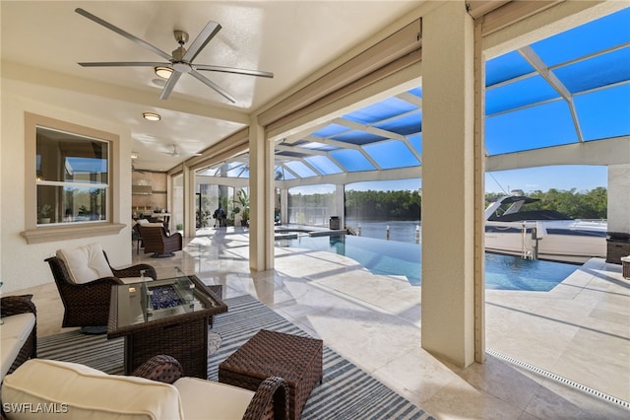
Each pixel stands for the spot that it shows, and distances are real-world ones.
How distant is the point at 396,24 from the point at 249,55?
184cm

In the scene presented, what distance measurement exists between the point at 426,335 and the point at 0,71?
634cm

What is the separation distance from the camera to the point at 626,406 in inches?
75.7

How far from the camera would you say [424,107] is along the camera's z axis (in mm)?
2672

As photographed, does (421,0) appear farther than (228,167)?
No

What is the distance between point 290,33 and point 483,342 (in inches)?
149

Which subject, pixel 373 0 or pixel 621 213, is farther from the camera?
pixel 621 213

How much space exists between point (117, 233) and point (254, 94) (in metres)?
4.57

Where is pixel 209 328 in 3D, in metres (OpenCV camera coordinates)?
(-1.23, 1.38, 3.08)

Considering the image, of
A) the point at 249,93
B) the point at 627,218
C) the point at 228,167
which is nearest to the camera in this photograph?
the point at 249,93

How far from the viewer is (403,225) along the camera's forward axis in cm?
1337

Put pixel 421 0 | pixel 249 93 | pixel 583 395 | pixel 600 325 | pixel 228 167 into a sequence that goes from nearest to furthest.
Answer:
pixel 583 395 → pixel 421 0 → pixel 600 325 → pixel 249 93 → pixel 228 167

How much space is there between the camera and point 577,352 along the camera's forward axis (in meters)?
2.60

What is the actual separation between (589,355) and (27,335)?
486 centimetres

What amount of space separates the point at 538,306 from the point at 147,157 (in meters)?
11.6

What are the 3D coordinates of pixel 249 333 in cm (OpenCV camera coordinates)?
(-73, 139, 297)

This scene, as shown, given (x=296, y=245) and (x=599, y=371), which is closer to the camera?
(x=599, y=371)

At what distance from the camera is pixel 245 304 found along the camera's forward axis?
3854mm

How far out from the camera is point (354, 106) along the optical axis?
12.6 ft

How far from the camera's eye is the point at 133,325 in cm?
187

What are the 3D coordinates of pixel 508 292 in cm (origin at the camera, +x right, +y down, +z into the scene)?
(322, 137, 441)

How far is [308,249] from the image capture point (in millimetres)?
8617

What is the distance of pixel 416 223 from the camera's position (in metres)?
12.8
